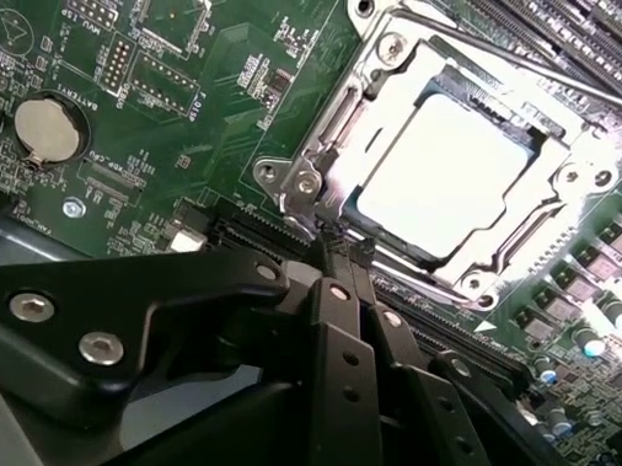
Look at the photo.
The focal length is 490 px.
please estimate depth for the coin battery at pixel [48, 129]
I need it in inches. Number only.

6

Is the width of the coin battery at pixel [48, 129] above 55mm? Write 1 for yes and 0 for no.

0

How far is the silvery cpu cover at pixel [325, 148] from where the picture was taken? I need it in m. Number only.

0.15

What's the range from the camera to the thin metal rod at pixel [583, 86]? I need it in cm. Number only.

14

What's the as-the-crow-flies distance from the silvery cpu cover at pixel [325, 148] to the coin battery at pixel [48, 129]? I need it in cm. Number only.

9

